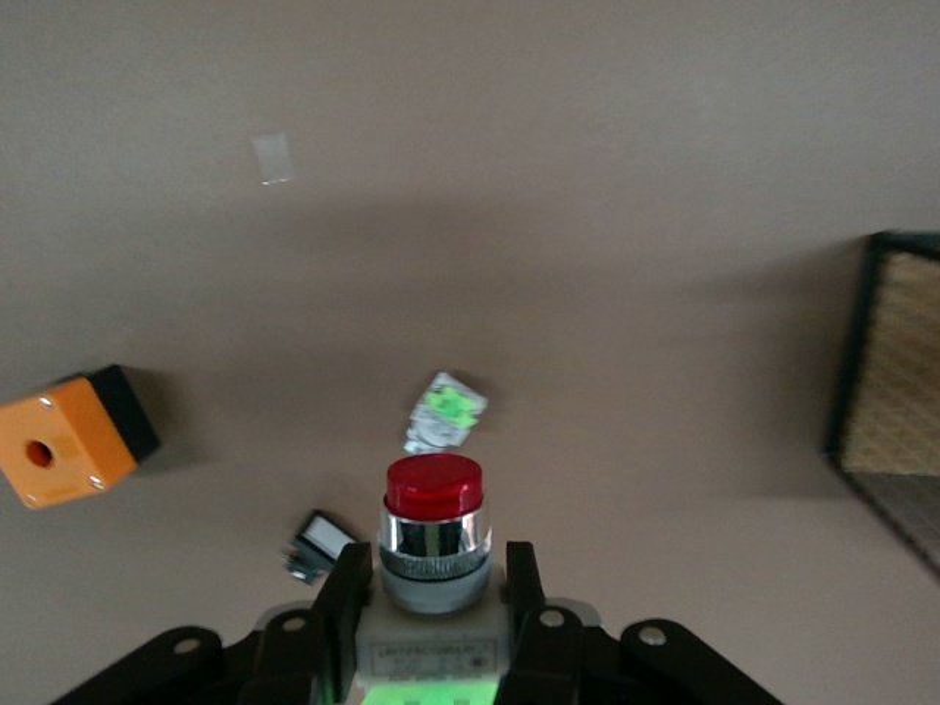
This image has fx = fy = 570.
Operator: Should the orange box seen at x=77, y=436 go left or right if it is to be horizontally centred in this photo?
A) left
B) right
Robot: B
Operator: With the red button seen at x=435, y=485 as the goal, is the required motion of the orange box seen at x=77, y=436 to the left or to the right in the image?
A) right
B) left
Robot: A
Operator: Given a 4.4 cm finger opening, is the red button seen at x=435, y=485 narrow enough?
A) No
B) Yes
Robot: B
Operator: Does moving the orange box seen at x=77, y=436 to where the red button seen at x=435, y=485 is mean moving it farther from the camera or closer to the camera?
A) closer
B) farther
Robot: A
